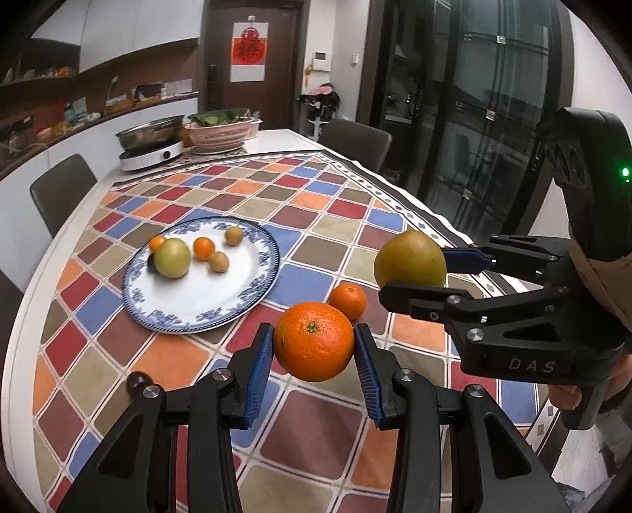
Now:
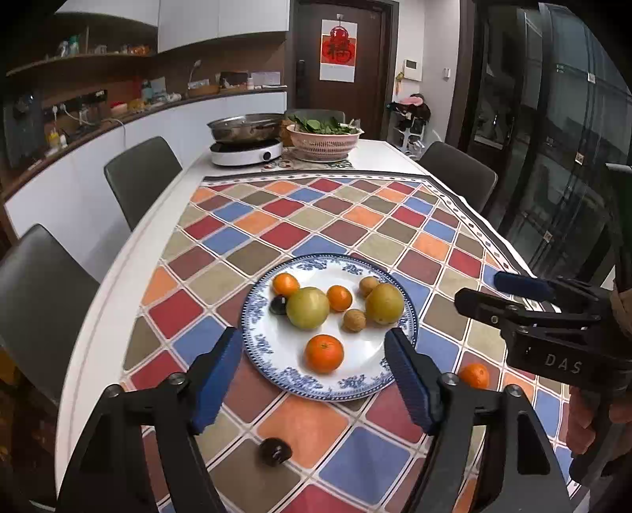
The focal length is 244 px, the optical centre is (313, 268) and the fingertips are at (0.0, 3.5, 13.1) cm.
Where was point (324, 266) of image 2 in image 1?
[197, 229]
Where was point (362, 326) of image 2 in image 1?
[225, 267]
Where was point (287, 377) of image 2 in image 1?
[152, 317]
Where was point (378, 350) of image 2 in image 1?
[239, 286]
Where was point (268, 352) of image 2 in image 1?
[141, 301]
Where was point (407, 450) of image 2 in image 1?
[277, 382]
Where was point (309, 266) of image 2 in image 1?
[184, 230]
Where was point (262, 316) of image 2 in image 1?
[140, 274]
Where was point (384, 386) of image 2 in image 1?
[239, 314]
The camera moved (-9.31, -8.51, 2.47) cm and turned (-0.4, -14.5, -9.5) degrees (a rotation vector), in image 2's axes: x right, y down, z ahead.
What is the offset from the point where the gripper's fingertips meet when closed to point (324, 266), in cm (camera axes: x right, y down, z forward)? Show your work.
Same point in image 1: (197, 229)
Lens distortion: too large to triangulate
Estimated depth ≈ 36.0 cm
Right of the camera = (x - centre x) · depth / focal length = (324 - 313) · 36.0 / 244 = 1.6 cm
Down from the camera = (y - centre y) · depth / focal length = (266 - 268) · 36.0 / 244 = -0.3 cm
Offset = (right, down, depth) - fingertips = (1.6, -0.3, 36.0) - (0.0, 3.5, 13.1) = (1.6, -3.8, 22.9) cm
Between the fingers? no
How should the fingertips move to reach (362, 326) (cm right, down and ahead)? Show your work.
Same point in image 1: (225, 267)
Lens distortion: too large to triangulate
Estimated depth ≈ 27.7 cm
Right of the camera ≈ 5.8 cm
Down from the camera ≈ 6.8 cm
Offset = (right, down, depth) - fingertips = (5.8, 6.8, 27.7) - (0.0, 3.5, 13.1) = (5.8, 3.3, 14.6) cm
Between the fingers? no
